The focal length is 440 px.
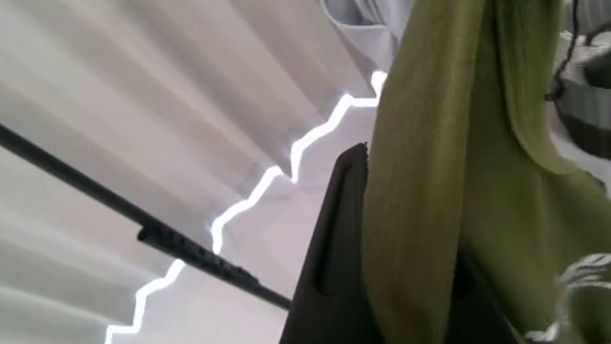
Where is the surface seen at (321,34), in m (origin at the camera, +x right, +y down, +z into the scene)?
(0.055, -0.441, 1.409)

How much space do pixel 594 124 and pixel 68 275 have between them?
156.3 centimetres

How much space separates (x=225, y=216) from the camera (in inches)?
64.75

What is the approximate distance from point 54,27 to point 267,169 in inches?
30.90

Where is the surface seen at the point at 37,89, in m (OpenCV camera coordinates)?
(-0.650, -0.200, 1.109)

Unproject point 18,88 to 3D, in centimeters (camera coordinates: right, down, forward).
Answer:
(-68.1, -19.9, 108.7)

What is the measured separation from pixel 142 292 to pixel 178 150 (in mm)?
590

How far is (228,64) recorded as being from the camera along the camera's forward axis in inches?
51.73

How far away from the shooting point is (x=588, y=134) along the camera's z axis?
3.411ft

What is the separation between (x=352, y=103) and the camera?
162.7 cm

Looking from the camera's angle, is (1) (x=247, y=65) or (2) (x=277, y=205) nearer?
(1) (x=247, y=65)

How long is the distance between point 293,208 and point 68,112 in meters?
0.733

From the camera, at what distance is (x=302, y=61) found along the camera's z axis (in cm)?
143.6

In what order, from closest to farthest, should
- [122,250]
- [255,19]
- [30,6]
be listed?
1. [30,6]
2. [255,19]
3. [122,250]

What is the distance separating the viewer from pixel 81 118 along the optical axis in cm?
120.5

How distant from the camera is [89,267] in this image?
1.476 meters

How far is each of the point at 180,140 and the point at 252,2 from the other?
0.471 metres

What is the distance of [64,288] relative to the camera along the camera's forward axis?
4.706 feet

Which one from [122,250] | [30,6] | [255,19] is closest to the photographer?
[30,6]

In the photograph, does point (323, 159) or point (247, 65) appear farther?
point (323, 159)

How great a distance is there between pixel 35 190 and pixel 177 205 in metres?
0.412

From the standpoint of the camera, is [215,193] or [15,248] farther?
[215,193]

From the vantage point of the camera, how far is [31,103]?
1.121 metres
